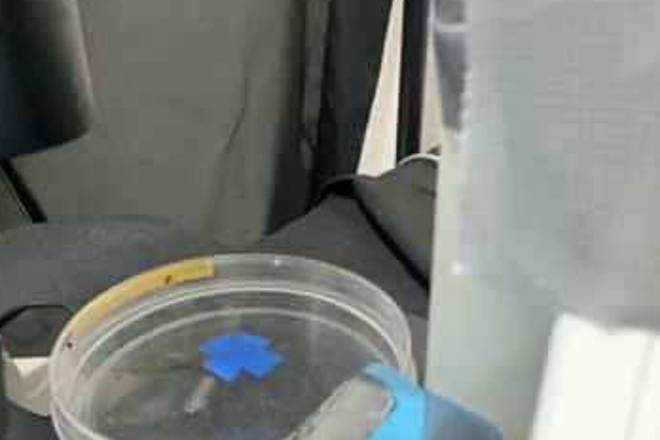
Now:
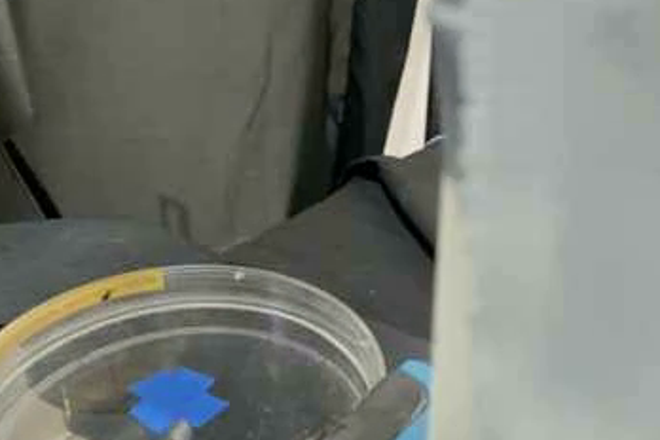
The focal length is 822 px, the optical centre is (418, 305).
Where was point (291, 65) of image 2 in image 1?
[267, 91]
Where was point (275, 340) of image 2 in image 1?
[311, 318]
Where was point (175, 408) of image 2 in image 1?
[240, 363]
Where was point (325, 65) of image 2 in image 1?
[300, 90]
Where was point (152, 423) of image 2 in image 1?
[223, 374]
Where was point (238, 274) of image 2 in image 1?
[276, 261]
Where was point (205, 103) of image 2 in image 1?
[187, 127]
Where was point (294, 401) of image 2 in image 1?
[330, 360]
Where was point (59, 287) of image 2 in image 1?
[120, 277]
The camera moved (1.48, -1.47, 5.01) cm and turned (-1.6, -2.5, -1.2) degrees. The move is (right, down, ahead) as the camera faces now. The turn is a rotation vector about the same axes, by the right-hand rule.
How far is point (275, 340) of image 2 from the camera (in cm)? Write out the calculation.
In image 1: (311, 318)
Lens distortion: small
Without the rotation = (311, 318) rotated by (1.6, 2.5, 1.2) degrees = (347, 293)
Parallax in x = 347 - 275 = 72 px
Pixels from centre = 347 - 418 = -71 px
Depth = (focal length * move right - pixels from centre * move ahead) / parallax = (822 * 1.48 - (-71) * 5.01) / 72 = (1216.56 - (-355.71)) / 72 = 1572.27 / 72 = 21.8 cm
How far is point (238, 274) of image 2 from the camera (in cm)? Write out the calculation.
In image 1: (276, 261)
Lens distortion: small
Without the rotation = (276, 261) rotated by (1.6, 2.5, 1.2) degrees = (314, 236)
Parallax in x = 314 - 238 = 76 px
Pixels from centre = 314 - 418 = -104 px
Depth = (focal length * move right - pixels from centre * move ahead) / parallax = (822 * 1.48 - (-104) * 5.01) / 76 = (1216.56 - (-521.04)) / 76 = 1737.6 / 76 = 22.9 cm
